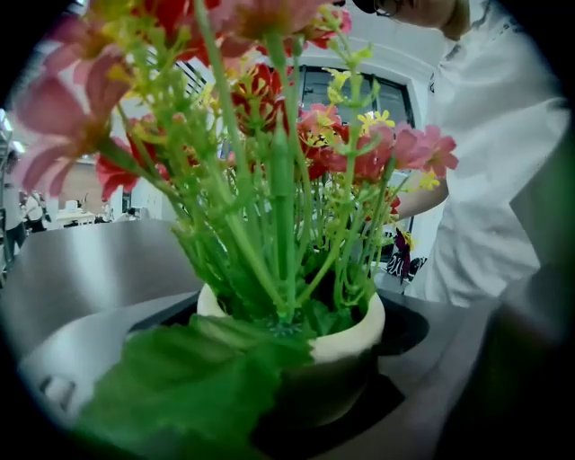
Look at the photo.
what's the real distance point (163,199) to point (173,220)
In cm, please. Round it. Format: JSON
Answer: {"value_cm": 51}
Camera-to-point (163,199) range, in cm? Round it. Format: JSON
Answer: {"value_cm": 219}
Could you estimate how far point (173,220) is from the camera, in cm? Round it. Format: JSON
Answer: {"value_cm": 248}
